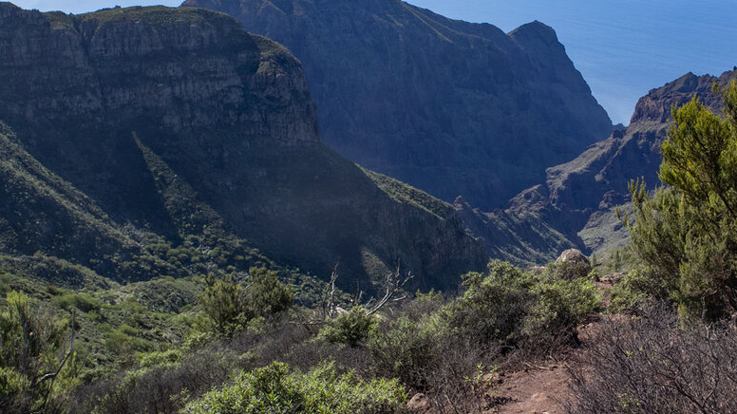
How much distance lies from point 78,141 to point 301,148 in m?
18.2

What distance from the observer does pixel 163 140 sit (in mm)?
56911

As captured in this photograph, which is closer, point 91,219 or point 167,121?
point 91,219

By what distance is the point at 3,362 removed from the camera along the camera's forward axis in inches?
461

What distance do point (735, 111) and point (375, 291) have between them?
1579 inches

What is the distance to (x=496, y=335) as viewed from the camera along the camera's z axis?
1141cm

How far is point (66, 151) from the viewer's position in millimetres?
52213

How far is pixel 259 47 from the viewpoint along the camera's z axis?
68.2 metres

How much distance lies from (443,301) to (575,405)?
10.0 metres

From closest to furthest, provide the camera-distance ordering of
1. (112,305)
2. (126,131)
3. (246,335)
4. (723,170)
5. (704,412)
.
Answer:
1. (704,412)
2. (723,170)
3. (246,335)
4. (112,305)
5. (126,131)

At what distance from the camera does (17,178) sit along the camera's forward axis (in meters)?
44.9

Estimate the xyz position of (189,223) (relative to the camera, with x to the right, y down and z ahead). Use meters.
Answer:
(-13.32, 1.22, 49.88)

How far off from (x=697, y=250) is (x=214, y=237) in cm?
4372

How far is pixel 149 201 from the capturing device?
50960 millimetres

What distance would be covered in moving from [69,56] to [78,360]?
45.4 meters

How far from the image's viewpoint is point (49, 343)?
13647 millimetres

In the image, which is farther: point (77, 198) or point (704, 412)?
point (77, 198)

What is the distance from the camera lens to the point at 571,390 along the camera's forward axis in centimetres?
599

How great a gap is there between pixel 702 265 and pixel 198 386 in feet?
29.2

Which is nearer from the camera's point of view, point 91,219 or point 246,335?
point 246,335

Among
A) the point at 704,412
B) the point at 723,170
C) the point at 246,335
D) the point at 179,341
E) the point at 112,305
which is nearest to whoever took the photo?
the point at 704,412

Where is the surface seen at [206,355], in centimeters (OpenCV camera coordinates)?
(-337, 319, 1403)

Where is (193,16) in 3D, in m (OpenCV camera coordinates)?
(-17.27, -19.43, 65.17)
